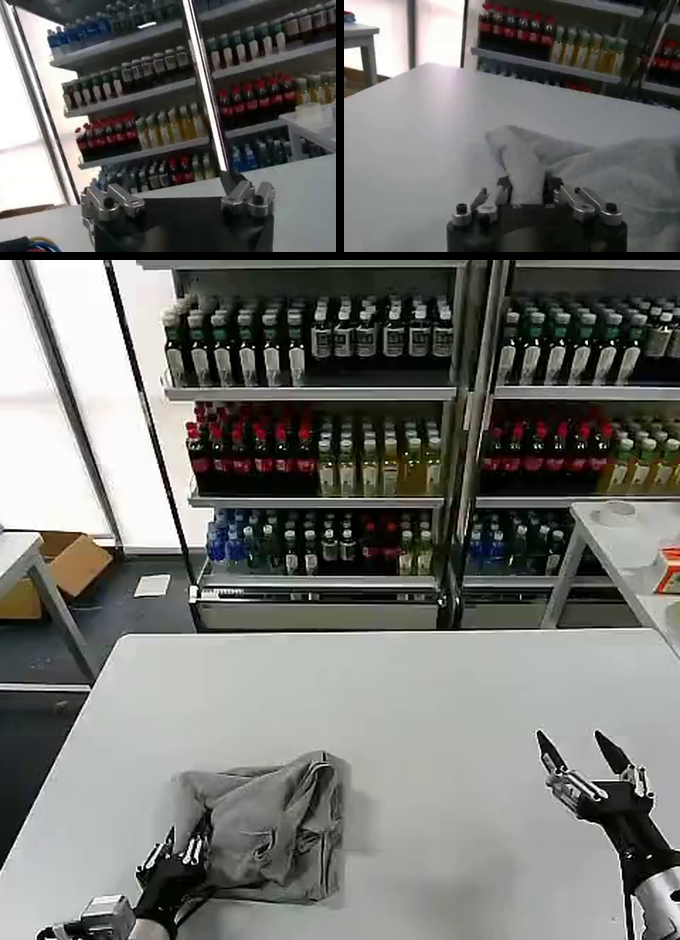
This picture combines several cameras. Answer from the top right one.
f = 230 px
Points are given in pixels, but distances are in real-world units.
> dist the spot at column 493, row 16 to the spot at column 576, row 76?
Approx. 65 centimetres
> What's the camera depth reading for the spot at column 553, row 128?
Approx. 34 centimetres
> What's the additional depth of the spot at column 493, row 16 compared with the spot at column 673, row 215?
Approx. 103 centimetres
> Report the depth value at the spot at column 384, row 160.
Approx. 21 centimetres
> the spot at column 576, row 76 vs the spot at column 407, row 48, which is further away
The spot at column 407, row 48
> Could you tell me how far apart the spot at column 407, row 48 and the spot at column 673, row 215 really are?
Approx. 220 centimetres
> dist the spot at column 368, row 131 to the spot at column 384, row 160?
Approx. 6 centimetres
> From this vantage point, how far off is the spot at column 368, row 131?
Approx. 25 centimetres
